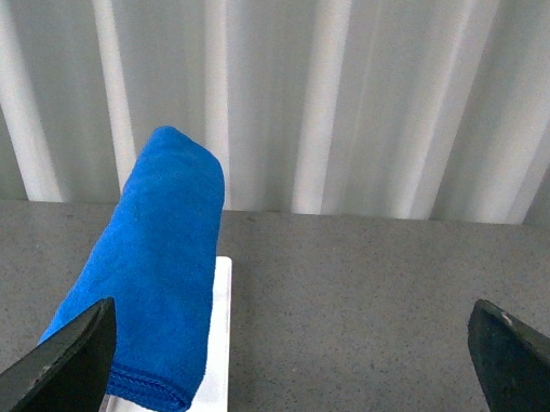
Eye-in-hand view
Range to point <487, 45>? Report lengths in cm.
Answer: 60.5 centimeters
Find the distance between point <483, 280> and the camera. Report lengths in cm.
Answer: 59.3 centimeters
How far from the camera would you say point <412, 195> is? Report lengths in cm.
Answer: 70.1 centimeters
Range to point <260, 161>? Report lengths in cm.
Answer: 67.6 centimeters
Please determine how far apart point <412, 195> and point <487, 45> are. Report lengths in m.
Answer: 0.231 meters
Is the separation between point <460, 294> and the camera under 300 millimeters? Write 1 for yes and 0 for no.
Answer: 0
